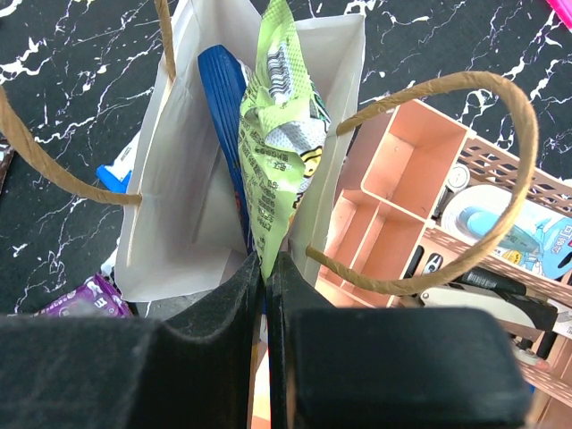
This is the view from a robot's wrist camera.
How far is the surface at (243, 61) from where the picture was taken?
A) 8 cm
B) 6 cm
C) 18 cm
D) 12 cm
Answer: C
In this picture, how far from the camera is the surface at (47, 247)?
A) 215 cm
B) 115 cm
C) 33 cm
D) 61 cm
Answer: C
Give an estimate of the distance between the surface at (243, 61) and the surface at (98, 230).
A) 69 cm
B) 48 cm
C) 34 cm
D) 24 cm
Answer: D
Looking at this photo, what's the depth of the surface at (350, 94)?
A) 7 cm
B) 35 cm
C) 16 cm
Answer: C
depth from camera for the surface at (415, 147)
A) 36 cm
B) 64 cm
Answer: A
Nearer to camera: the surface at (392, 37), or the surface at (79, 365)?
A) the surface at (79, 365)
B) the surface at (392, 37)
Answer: A
